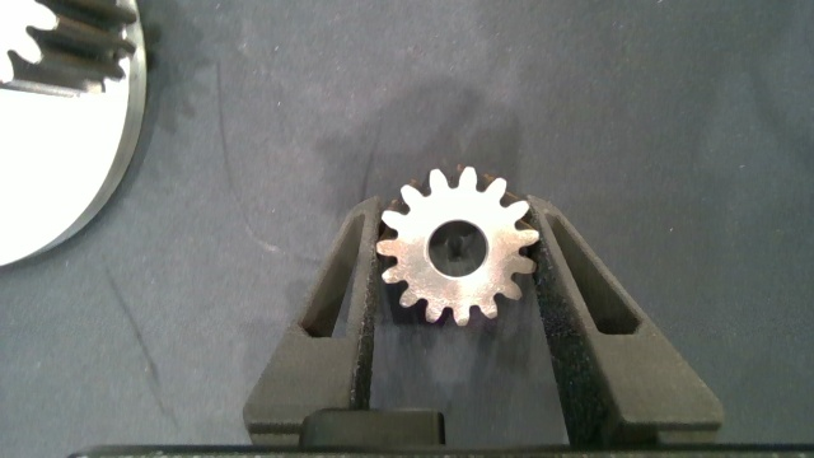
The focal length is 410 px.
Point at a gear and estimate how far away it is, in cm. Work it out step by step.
Pixel: (459, 209)
Endpoints: (448, 307), (468, 167)
Apparent size = sqrt((468 - 448)**2 + (307 - 167)**2) = 141 px
Real size ~ 3.7 cm
Depth = focal length * real size / apparent size = 410 * 3.7 / 141 = 10.8 cm
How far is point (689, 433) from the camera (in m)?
0.062
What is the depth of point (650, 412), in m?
0.063
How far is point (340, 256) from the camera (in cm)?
9.6
